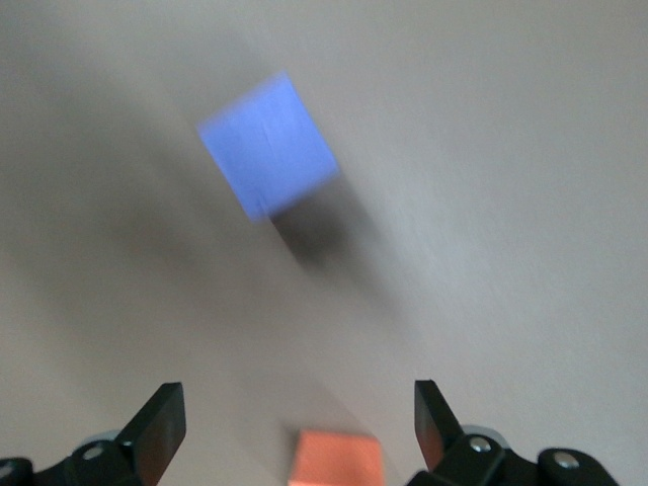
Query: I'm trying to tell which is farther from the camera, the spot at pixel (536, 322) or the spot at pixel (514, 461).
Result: spot at pixel (536, 322)
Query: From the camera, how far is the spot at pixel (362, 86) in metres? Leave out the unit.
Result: 0.275
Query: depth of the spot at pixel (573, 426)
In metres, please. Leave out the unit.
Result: 0.290
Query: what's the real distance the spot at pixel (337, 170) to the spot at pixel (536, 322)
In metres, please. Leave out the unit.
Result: 0.182
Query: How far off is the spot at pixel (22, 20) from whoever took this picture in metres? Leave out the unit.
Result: 0.285
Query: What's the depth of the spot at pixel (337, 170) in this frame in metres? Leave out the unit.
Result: 0.282
